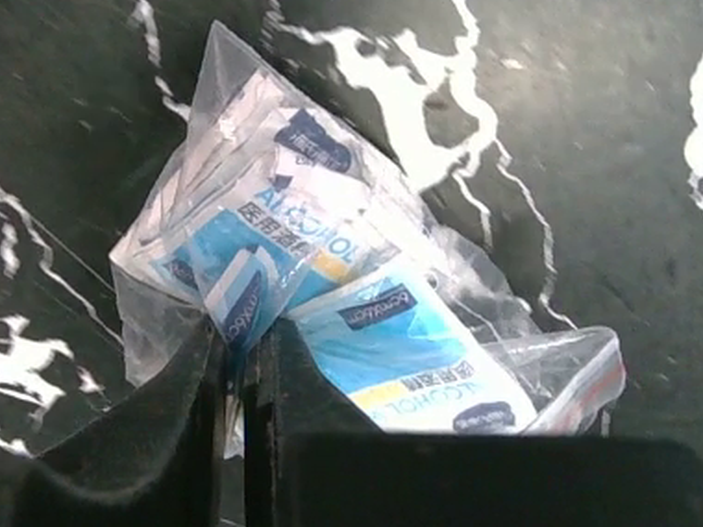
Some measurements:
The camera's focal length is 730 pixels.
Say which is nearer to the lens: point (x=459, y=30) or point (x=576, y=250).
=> Point (x=459, y=30).
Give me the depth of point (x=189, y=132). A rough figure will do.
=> 130 millimetres.
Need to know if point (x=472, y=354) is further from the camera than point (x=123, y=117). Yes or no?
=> Yes.
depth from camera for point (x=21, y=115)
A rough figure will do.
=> 130 millimetres.
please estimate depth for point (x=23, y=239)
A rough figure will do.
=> 143 millimetres.
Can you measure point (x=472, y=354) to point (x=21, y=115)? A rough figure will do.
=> 103 millimetres.
